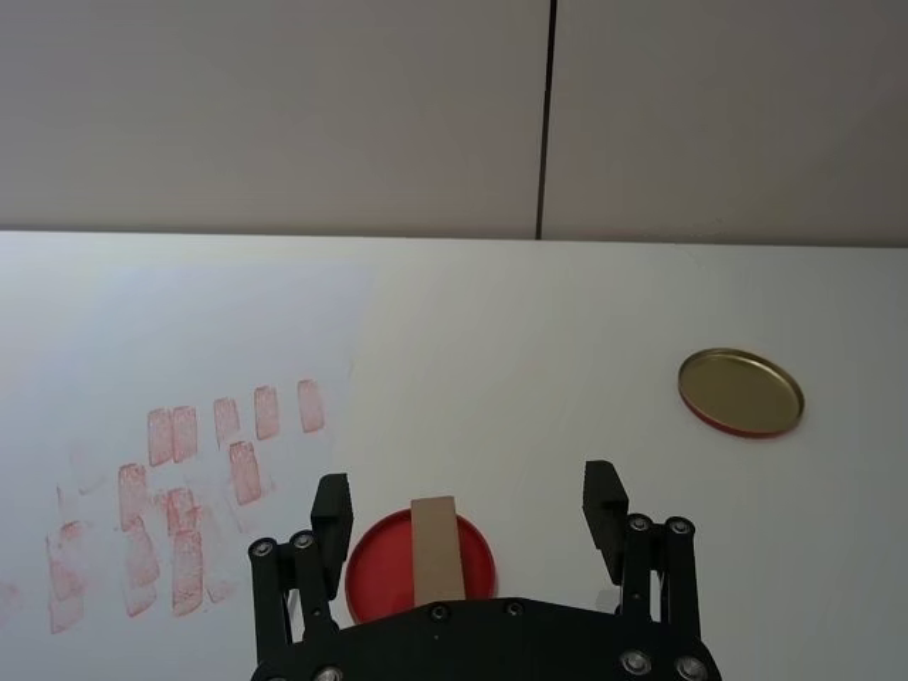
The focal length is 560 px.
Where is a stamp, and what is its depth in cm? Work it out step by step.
Pixel: (433, 546)
Edge pixels: (413, 552), (460, 550)
Size in the image = √((460 - 413)² + (552 - 550)²) = 47 px
Real size ≈ 1.8 cm
Distance from the camera = focal length × real size / size in the image = 560 × 1.8 / 47 = 21.4 cm
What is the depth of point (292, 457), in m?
0.300
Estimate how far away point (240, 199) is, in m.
0.453
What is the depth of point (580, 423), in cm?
31.6
